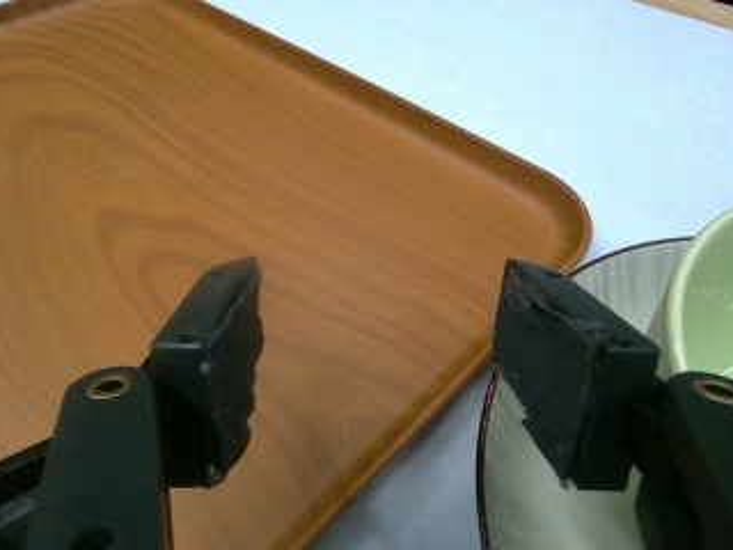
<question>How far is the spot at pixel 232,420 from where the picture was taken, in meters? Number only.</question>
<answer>0.079</answer>
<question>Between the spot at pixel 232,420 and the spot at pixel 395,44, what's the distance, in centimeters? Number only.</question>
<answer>29.3</answer>
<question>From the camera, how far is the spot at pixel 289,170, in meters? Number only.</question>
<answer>0.227</answer>
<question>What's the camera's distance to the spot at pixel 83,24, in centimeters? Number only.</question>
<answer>32.0</answer>
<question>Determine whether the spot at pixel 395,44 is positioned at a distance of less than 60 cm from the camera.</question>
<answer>Yes</answer>
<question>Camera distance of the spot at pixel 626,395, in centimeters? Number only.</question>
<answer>7.3</answer>
